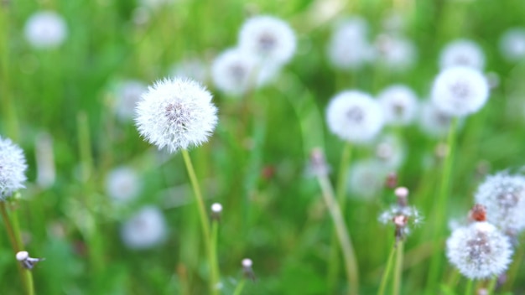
### How far back from the dandelion seed at pixel (176,114) is the green stem at pixel (442,207) along the optical axis? Answer in cm.
13.5 centimetres

### How far back from the spot at (193,91) is the spot at (189,226) along the optical axis? Answer in cm.
23.6 centimetres

### How distant is the spot at (517,204) from the dandelion seed at pixel (176,114)? Answer in cm.
22.3 centimetres

### what is distance of the spot at (189,124) to the camera
Answer in cm.
56.3 centimetres

### Estimate, in the real 3D scene, the distance from the spot at (189,226) to the spot at (189,124). Answer in cm.
25.8 centimetres

### In this picture, how far from the camera is the spot at (517,204)? Answer in cm.
61.9 centimetres

### What's the length of the vector from the spot at (193,91) to the green stem at pixel (442,207)? Answer in cm.
22.3 centimetres

